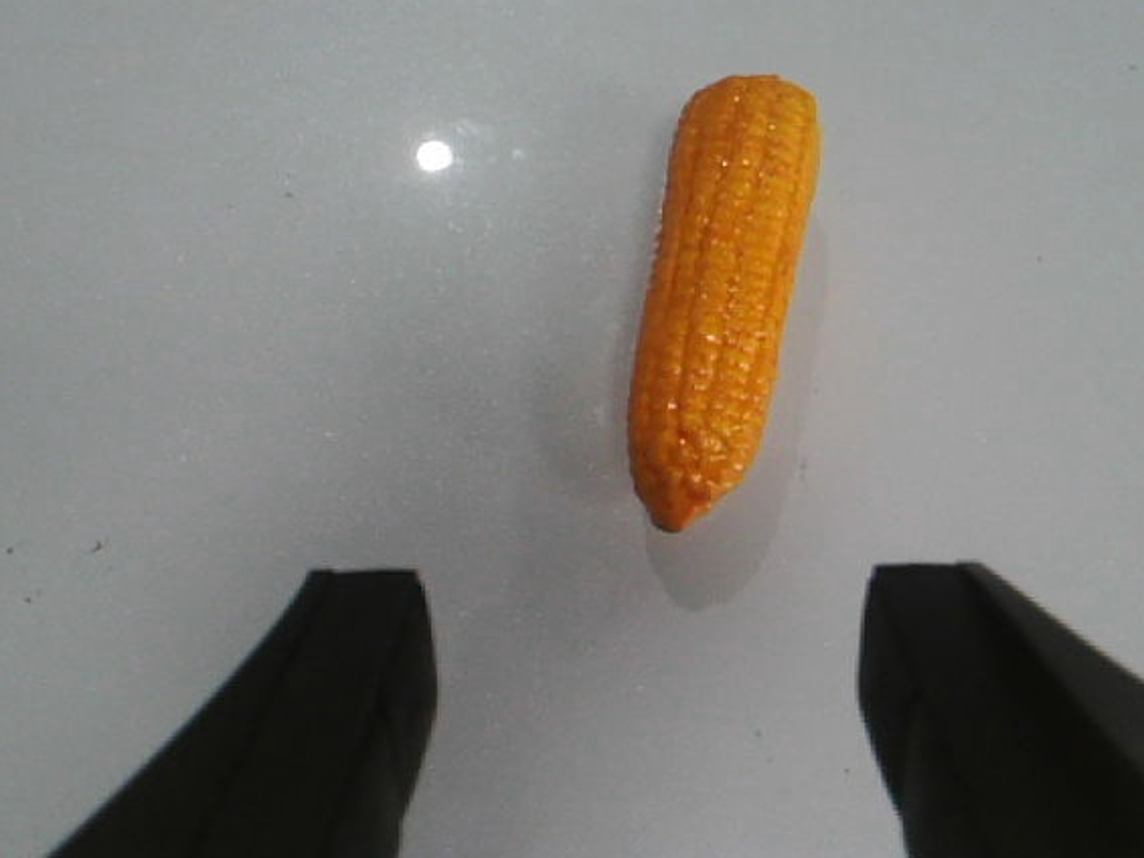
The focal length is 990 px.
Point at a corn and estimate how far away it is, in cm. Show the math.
Pixel: (744, 158)
Opposite edges: (678, 528), (759, 76)
Size in pixels = √((759 - 678)² + (528 - 76)²) = 459 px
Actual size ≈ 13.2 cm
Distance from the camera = focal length × actual size / size in pixels = 990 × 13.2 / 459 = 28.5 cm
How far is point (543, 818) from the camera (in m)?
0.26
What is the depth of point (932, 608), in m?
0.10
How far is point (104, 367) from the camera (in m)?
0.30
